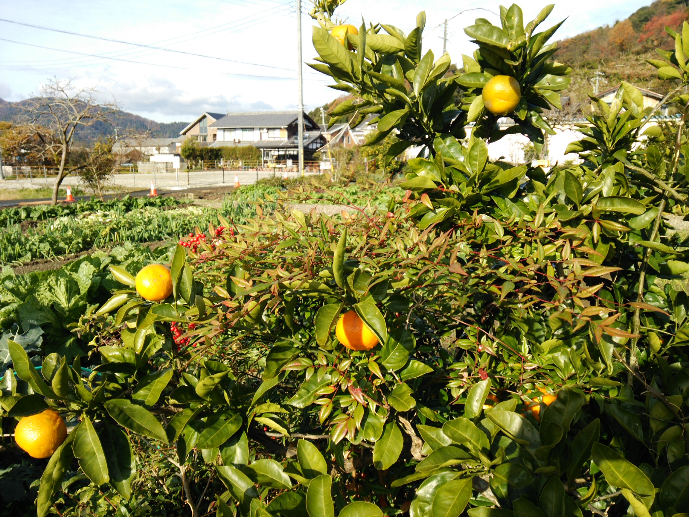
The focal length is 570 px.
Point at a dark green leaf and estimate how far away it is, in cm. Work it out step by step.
Position in the image: (90, 453)
Opposite edges: (82, 417), (100, 484)
Apparent size = √((100 - 82)² + (484 - 417)²) = 69 px
True size ≈ 8.8 cm
Depth = focal length · true size / apparent size = 570 · 8.8 / 69 = 72.7 cm
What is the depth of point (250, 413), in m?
0.763
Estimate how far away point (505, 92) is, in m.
0.815
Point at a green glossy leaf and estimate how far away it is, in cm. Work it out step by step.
Position in the image: (118, 459)
Opposite edges: (111, 425), (128, 499)
Apparent size = √((128 - 111)² + (499 - 425)²) = 76 px
True size ≈ 9.8 cm
Depth = focal length · true size / apparent size = 570 · 9.8 / 76 = 73.5 cm
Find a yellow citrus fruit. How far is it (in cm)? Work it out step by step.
Position in the image: (41, 433)
Opposite edges: (16, 443), (64, 424)
Apparent size = √((64 - 16)² + (443 - 424)²) = 52 px
True size ≈ 6.6 cm
Depth = focal length · true size / apparent size = 570 · 6.6 / 52 = 72.3 cm
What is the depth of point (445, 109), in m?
0.883
